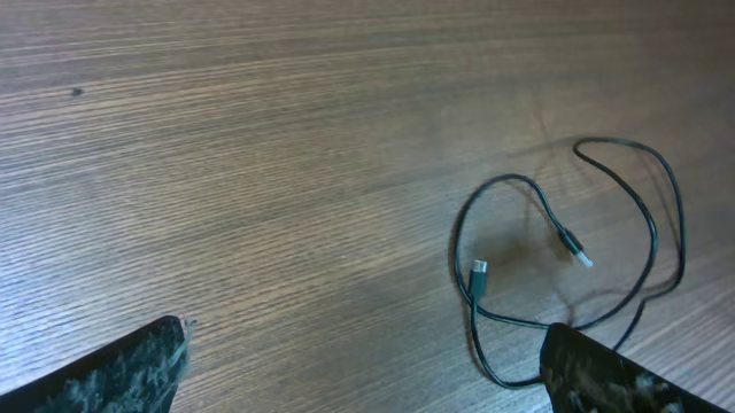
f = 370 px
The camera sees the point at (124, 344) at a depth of 7.4 centimetres.
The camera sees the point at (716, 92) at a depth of 38.8 centimetres.
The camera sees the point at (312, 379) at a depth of 20.7 centimetres.
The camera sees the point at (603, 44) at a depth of 34.6 centimetres.
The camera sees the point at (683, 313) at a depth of 30.8 centimetres.
